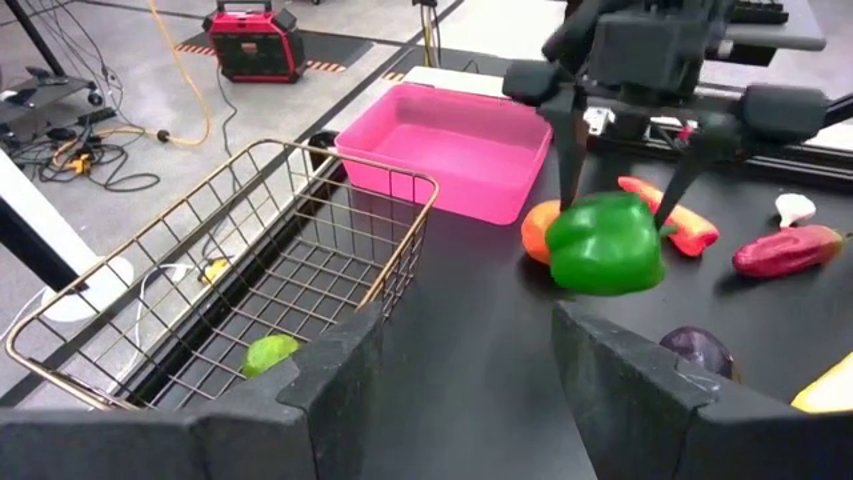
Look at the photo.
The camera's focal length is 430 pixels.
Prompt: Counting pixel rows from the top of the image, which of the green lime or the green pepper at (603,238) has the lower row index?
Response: The green pepper

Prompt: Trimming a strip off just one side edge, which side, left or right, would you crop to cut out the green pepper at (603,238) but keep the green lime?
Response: Right

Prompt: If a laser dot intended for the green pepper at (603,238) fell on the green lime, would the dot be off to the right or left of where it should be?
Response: Left

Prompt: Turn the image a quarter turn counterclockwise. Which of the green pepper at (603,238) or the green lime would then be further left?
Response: The green pepper

